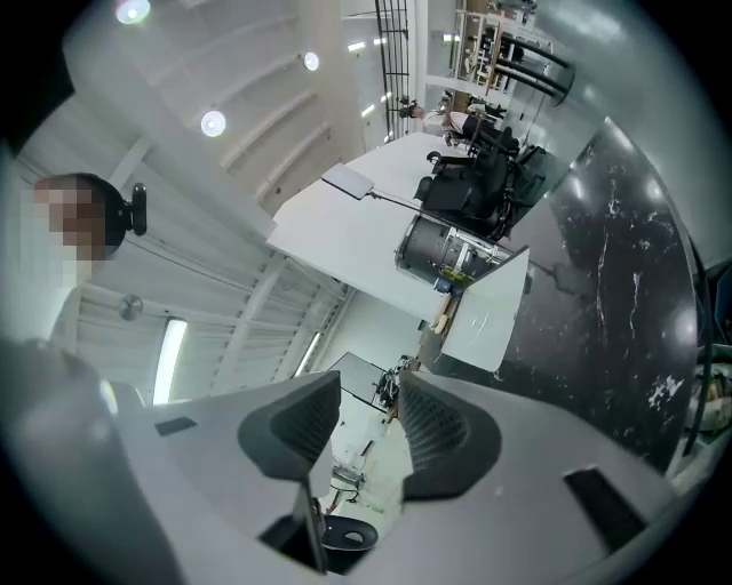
Q: Is the distance from the camera to pixel column 364, row 310 greater than the distance to pixel column 391, row 222?
A: yes
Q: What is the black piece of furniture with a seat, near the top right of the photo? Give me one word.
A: Chair
Q: Measure the straight-line distance from pixel column 358, row 251 to the spot near column 486, row 307.
A: 1.30 meters
Q: distance camera the spot near column 486, row 307
A: 0.46 meters
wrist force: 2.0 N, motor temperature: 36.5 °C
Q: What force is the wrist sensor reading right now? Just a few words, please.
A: It reads 2.0 N.
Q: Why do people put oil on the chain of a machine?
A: Oil reduces friction and wear and helps keep rust away.
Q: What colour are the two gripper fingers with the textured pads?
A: The gripper fingers are dark grey or black.
Q: Give the depth of pixel column 411, row 366 relative to the camera.
A: 1.61 meters
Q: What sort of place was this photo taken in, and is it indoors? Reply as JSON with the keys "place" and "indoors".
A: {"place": "workshop or lab", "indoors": true}
